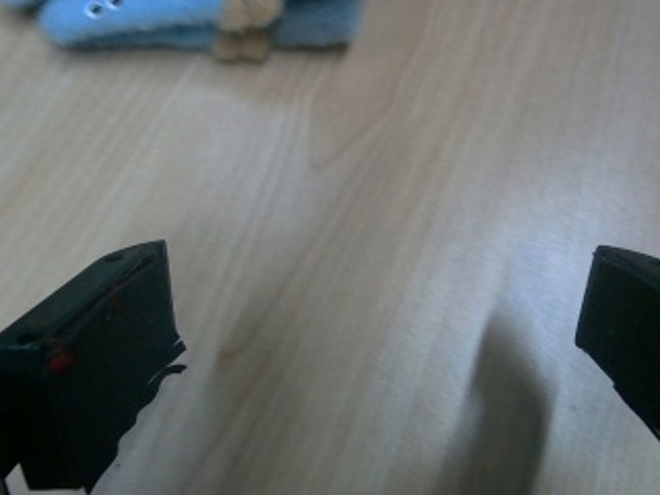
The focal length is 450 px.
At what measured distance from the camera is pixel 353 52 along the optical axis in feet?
0.488

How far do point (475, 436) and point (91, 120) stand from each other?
142mm

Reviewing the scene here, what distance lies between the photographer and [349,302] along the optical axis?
0.385 feet

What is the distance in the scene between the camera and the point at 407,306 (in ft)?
0.383

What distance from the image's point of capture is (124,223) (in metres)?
0.127

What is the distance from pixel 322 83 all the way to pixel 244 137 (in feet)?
0.103

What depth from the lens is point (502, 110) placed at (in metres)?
0.140

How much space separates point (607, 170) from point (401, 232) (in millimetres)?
65

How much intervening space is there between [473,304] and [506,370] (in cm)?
1.8

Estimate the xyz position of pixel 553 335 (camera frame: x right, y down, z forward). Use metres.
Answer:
(0.057, 0.022, 0.114)

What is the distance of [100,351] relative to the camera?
68 mm

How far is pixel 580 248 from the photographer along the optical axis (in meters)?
0.122

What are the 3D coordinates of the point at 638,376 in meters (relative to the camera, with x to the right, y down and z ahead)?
(0.053, 0.022, 0.076)

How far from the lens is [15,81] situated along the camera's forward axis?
14.7 cm

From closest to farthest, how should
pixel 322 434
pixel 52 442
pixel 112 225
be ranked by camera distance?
1. pixel 52 442
2. pixel 322 434
3. pixel 112 225

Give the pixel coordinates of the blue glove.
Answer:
(196, 19)

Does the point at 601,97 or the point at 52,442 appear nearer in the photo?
the point at 52,442

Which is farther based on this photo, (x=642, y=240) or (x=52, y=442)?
(x=642, y=240)
